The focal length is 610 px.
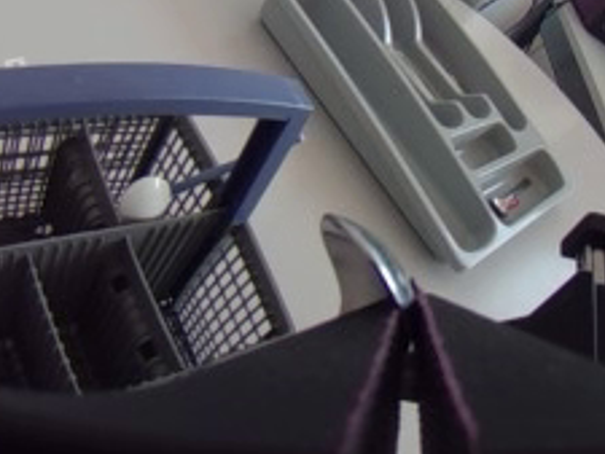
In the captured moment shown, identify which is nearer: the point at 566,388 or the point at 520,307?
the point at 566,388

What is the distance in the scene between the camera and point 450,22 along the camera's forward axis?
2.459 ft

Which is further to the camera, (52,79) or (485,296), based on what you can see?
(485,296)

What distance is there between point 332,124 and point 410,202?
0.110 metres

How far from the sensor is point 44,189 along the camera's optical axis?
0.328 meters

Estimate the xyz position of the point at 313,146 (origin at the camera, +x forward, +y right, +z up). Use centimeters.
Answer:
(55.6, 0.9, 7.4)

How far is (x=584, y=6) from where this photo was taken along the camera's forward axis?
1243 mm

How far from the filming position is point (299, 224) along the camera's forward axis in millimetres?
497

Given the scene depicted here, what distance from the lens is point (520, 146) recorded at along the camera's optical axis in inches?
26.38

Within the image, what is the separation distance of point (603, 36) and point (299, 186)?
108.4 centimetres

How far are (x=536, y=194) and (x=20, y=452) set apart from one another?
0.725 m

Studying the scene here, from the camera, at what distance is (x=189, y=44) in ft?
1.799

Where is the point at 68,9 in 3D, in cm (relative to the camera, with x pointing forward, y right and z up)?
(49.1, -21.5, 18.4)

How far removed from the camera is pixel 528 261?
0.624m

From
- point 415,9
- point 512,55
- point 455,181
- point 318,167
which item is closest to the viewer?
point 318,167

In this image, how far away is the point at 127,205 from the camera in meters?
0.275

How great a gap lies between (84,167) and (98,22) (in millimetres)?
254

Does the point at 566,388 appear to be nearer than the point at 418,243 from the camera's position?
Yes

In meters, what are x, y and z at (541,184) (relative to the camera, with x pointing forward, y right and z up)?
(0.714, 0.296, 0.050)

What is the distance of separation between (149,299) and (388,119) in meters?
0.406

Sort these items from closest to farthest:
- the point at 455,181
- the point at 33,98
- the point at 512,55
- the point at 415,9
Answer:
the point at 33,98 < the point at 455,181 < the point at 415,9 < the point at 512,55

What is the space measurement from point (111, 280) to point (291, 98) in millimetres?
130

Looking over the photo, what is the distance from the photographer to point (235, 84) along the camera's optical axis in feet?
0.726
